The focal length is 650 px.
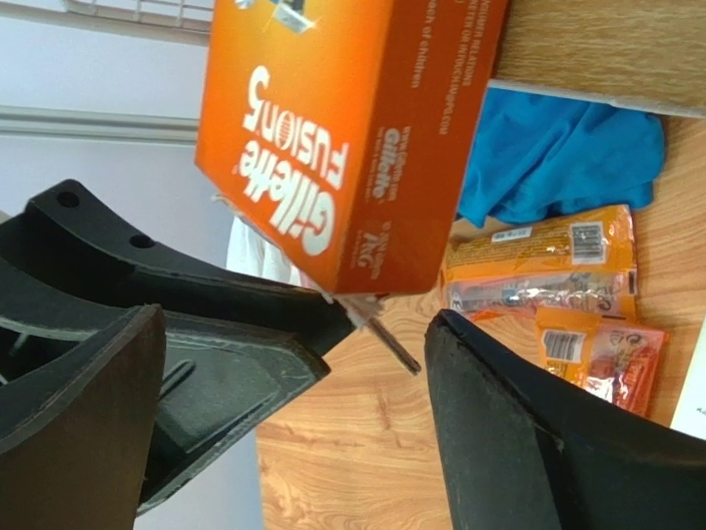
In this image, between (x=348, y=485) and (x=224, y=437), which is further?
(x=348, y=485)

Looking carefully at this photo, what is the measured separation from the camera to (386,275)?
132 mm

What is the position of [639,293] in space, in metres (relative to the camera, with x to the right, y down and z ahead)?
(0.162, 0.016, 0.384)

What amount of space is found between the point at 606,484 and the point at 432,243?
75mm

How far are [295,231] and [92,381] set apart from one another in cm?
5.9

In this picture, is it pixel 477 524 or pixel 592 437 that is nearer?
pixel 592 437

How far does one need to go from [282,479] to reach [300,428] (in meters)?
0.09

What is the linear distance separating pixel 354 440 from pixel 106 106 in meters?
0.55

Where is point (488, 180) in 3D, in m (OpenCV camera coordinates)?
(0.083, -0.053, 0.410)

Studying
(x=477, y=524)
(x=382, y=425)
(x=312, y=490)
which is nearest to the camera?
(x=477, y=524)

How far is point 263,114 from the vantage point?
15.9cm

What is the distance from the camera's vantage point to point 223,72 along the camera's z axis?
0.589 feet

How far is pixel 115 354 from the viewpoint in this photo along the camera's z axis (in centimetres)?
10.9

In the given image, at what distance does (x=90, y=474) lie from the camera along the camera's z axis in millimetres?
95

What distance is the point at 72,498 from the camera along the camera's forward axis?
88 mm

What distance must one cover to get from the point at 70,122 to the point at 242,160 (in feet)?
2.55

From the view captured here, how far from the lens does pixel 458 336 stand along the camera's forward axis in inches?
4.82

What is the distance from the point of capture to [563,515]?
0.239 ft

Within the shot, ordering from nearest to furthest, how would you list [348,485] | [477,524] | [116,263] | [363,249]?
[477,524]
[363,249]
[116,263]
[348,485]

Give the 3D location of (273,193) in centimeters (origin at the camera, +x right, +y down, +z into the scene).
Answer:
(-1.9, -1.7, 15.3)

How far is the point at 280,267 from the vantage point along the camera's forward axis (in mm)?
663

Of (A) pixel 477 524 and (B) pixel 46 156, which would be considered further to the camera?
(B) pixel 46 156

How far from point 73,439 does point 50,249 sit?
140 millimetres
